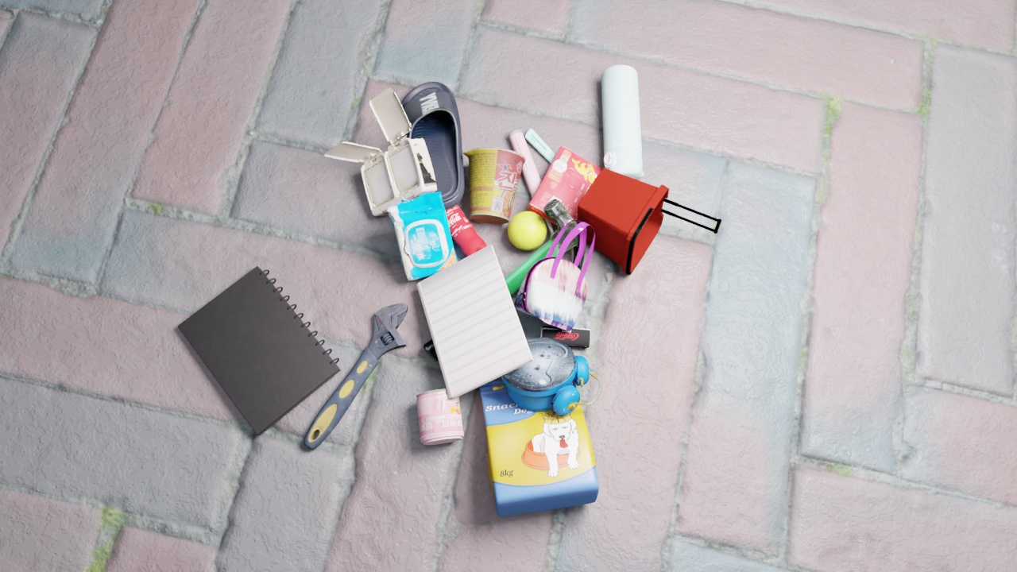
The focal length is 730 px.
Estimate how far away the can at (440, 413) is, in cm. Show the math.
Opposite edges: (440, 389), (440, 444)
Physical size ≈ 8.6 cm
Size in pixels = 444 - 389 = 55 px
Depth = focal length · physical size / size in pixels = 730 · 8.6 / 55 = 114.1 cm
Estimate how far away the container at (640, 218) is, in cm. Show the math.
Opposite edges: (607, 169), (713, 232)
Physical size ≈ 19.9 cm
Size in pixels = √((713 - 607)² + (232 - 169)²) = 123 px
Depth = focal length · physical size / size in pixels = 730 · 19.9 / 123 = 118.1 cm
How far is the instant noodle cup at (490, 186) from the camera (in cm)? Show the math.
Opposite edges: (494, 149), (494, 223)
Physical size ≈ 12.7 cm
Size in pixels = 223 - 149 = 74 px
Depth = focal length · physical size / size in pixels = 730 · 12.7 / 74 = 125.3 cm
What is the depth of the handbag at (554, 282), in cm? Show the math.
Opposite edges: (588, 224), (540, 320)
Physical size ≈ 17.1 cm
Size in pixels = √((588 - 540)² + (320 - 224)²) = 107 px
Depth = focal length · physical size / size in pixels = 730 · 17.1 / 107 = 116.7 cm
